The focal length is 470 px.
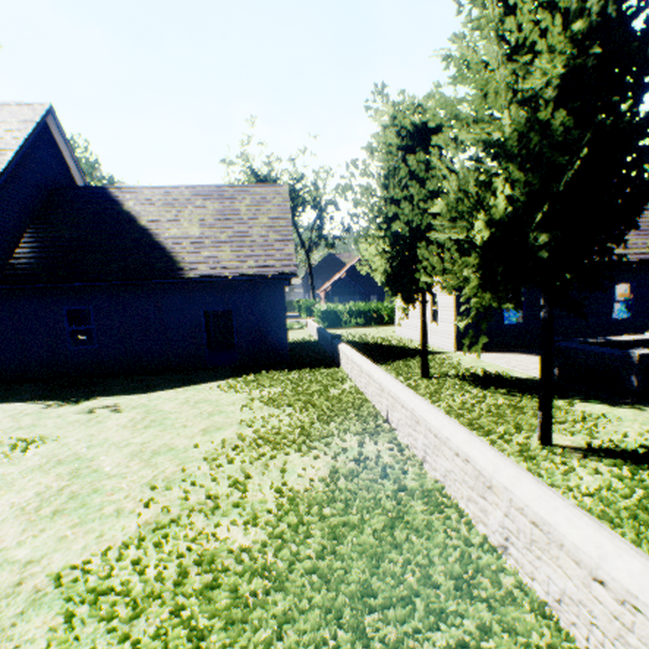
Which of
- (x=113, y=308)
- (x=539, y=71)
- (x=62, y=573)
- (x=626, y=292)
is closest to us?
(x=62, y=573)

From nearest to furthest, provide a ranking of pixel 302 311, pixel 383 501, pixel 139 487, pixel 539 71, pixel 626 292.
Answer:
pixel 383 501, pixel 539 71, pixel 139 487, pixel 626 292, pixel 302 311

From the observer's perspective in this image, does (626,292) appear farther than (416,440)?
Yes

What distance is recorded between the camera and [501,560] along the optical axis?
13.0 ft

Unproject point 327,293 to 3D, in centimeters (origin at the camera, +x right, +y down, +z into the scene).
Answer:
(56, -385, 6485)

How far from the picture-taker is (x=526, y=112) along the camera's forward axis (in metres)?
6.25

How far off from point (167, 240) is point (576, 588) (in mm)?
19204

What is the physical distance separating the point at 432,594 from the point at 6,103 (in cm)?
2627

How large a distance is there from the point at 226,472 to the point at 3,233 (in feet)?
53.1

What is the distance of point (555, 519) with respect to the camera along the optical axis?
3243mm

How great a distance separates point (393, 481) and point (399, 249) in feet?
26.3

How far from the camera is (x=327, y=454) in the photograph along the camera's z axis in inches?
286

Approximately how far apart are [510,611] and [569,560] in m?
0.67

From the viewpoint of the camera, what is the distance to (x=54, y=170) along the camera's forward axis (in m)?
23.0

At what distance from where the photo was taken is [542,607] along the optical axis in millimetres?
3349

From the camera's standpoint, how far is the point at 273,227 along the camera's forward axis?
812 inches

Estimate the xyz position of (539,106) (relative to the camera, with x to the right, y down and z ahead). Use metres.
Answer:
(2.73, -2.71, 6.12)

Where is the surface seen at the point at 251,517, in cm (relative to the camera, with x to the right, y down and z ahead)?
(-83, 221, 515)

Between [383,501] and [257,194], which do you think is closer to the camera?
[383,501]

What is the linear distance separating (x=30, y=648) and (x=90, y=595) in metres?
0.60

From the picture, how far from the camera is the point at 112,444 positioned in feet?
28.3

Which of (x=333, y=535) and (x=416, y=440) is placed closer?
(x=333, y=535)

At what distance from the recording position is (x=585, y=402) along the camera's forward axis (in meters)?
9.79
